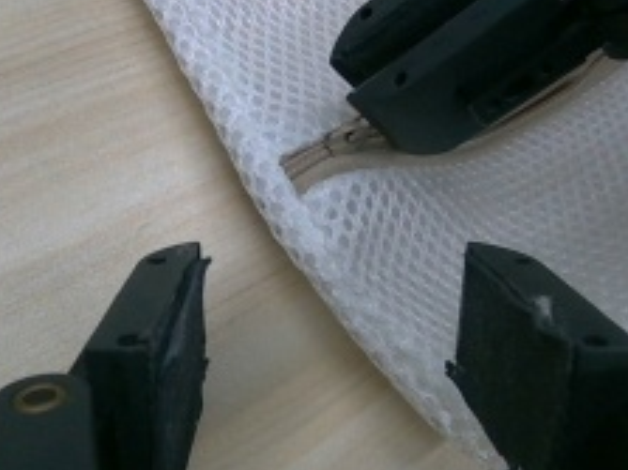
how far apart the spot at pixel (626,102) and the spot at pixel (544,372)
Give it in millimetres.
~127 mm

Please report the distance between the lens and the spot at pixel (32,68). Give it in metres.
I'd estimate 0.136 m.

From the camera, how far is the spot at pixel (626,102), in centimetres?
The spot at pixel (626,102) sits about 17.4 cm away.

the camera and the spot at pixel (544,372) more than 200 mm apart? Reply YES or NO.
NO

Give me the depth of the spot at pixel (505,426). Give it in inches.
Depth: 3.3 in.

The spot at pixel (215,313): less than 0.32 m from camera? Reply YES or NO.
YES

